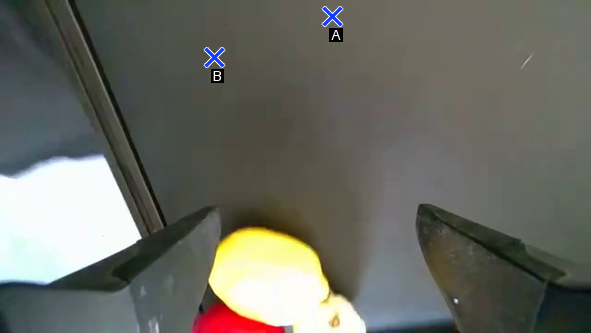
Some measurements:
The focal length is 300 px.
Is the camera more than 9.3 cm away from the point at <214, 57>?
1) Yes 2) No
1)

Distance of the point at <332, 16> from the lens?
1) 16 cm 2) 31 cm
1)

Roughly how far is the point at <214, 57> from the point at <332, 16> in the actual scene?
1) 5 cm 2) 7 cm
2)

